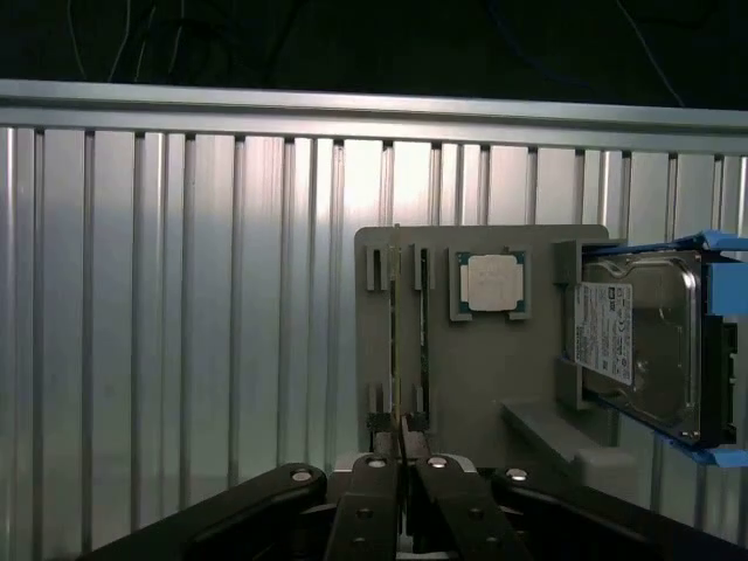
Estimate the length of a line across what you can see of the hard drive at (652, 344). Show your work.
True size ≈ 10.0 cm
Opposite edges: (650, 253), (655, 428)
Size in the image = √((655 − 650)² + (428 − 253)²) = 175 px
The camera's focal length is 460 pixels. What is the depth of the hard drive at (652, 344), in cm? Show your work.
Distance from the camera = focal length × true size ÷ size in the image = 460 × 10.0 ÷ 175 = 26.3 cm
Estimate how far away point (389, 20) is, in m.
1.17
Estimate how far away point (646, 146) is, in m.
0.38
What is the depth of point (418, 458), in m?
0.12
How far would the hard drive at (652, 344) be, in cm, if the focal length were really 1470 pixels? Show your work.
Distance from the camera = focal length × true size ÷ size in the image = 1470 × 10.0 ÷ 175 = 84.0 cm
